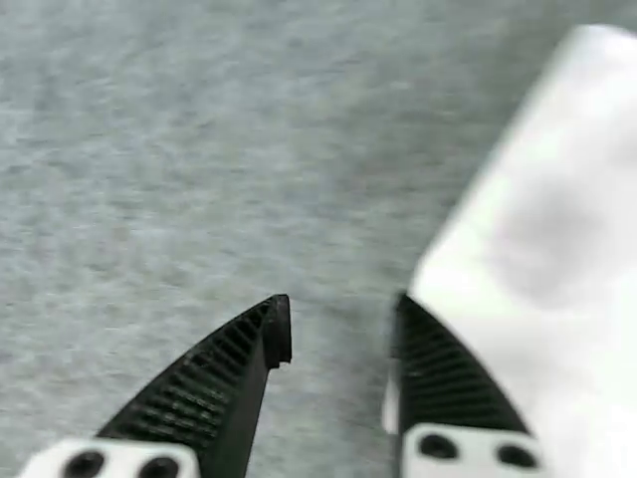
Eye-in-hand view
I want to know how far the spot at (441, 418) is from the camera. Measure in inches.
3.3 inches
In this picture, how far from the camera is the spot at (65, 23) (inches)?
5.7 inches
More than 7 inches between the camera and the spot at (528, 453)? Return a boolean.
False
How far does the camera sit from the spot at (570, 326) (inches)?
6.9 inches
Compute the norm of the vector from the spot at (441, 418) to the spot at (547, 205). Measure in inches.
4.4 inches
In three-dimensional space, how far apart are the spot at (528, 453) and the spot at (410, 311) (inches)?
2.0 inches
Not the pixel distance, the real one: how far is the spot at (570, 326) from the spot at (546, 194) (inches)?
2.1 inches
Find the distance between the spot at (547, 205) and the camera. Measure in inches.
6.4 inches
